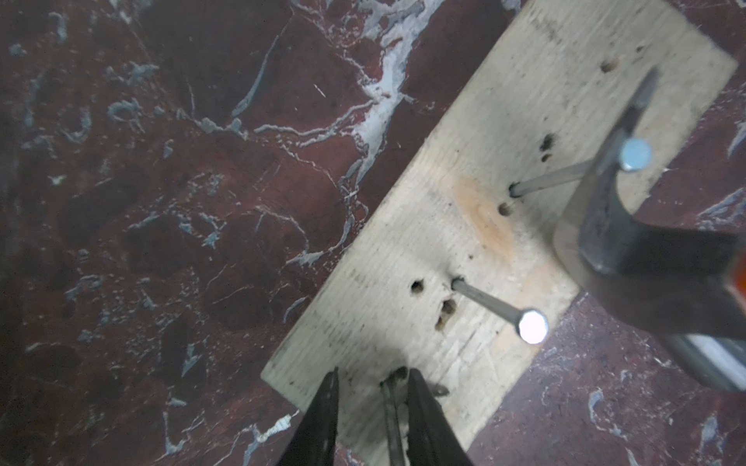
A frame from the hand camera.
- Would the tool's pointing direction hit within 5 centimetres of the wooden block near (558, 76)? Answer yes or no.
- No.
- how far forward along the approach axis is the wooden block relative to the finger tips
- 5.2 centimetres.
